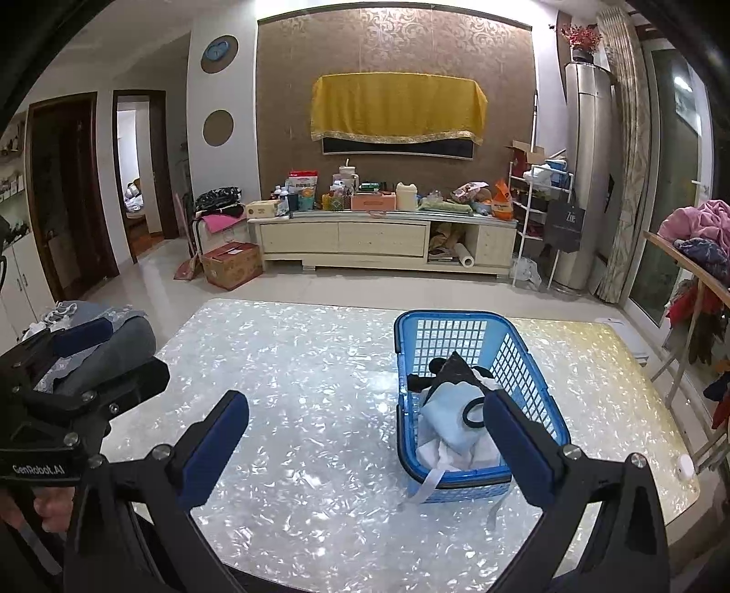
Check whether the camera can see a blue plastic basket. (yes/no)

Yes

Could you estimate how far pixel column 273, row 423 is from the camera (cm)?

39.5

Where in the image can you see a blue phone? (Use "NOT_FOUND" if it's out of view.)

NOT_FOUND

Find the shiny pearl-patterned table. Give the pixel, then the depth in cm. (Use "NOT_FOUND" if it's out of view.)

column 297, row 365, 50.7 cm

Give me the range from the camera to pixel column 262, row 85. Measure in cm.

148.3

Locate a black cloth and estimate the distance from the camera (cm). (Use "NOT_FOUND" if it's out of view.)

column 454, row 367, 34.7 cm

what depth is the pale blue cloth at
Measure in cm. (Use "NOT_FOUND" if it's out of view.)

32.0

